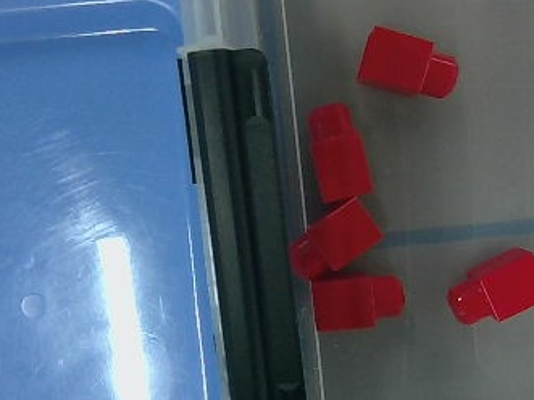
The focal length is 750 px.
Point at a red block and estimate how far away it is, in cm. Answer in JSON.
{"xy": [504, 286], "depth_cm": 46.3}
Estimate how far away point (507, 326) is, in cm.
50.0
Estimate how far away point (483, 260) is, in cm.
49.5
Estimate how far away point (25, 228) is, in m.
0.49
